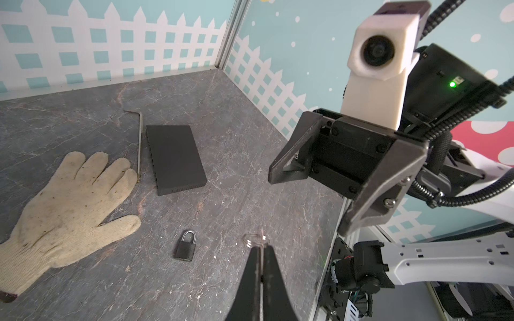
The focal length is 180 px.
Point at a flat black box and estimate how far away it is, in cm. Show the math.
Location: (173, 158)
Edges: (170, 125), (183, 190)
Apparent span = √((183 - 170)² + (190 - 125)²) = 66 px
Actual span ≈ 16.2 cm
Depth = focal length × actual span / apparent span = 180 × 16.2 / 66 = 44.2 cm
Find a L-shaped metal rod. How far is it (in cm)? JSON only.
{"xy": [139, 144], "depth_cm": 40.7}
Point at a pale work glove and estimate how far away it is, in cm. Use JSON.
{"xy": [66, 205], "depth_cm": 29.2}
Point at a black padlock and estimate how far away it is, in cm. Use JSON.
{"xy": [186, 247], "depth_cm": 34.0}
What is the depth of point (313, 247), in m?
0.50
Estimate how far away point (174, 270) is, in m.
0.32
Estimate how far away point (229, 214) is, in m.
0.43
